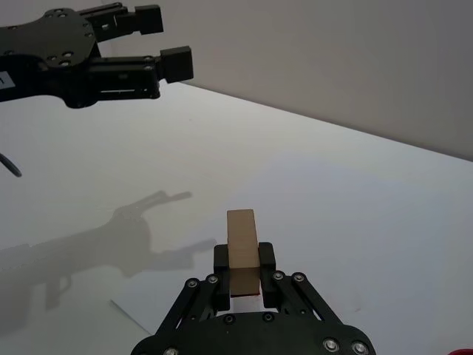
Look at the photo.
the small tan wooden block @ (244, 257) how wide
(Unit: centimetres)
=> The small tan wooden block @ (244, 257): about 1.7 centimetres.
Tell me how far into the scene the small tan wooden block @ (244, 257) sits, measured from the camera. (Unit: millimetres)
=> About 162 millimetres from the camera.
